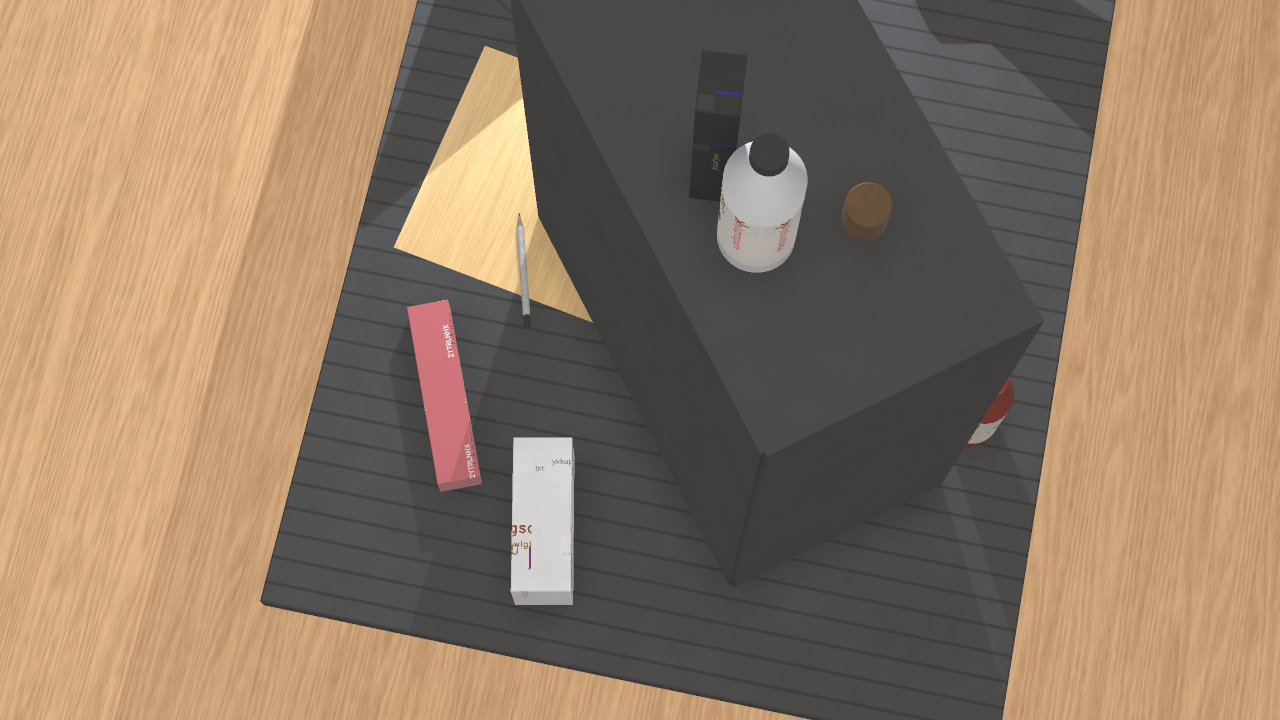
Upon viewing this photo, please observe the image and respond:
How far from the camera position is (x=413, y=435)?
2.312 meters

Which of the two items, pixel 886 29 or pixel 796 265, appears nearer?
pixel 796 265

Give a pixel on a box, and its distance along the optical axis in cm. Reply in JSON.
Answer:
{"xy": [716, 121], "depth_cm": 158.5}

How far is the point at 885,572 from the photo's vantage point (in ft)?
7.446

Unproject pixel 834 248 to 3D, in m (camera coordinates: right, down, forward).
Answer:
(0.162, -0.093, 1.737)

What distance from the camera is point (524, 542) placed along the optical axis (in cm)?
218.9

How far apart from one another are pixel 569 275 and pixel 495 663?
85.3cm

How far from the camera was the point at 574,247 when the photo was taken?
7.234ft

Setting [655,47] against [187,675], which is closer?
[655,47]

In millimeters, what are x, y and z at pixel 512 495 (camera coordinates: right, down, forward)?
(-135, 144, 2204)

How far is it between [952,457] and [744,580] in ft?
0.884

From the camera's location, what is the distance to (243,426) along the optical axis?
3.108 metres

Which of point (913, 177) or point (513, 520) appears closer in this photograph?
point (913, 177)

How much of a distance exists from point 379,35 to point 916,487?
143.0cm

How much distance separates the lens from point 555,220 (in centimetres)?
225.3

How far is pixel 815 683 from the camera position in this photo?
7.334ft

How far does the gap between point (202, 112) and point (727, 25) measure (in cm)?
164.6

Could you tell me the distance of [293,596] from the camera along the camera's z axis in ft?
7.417
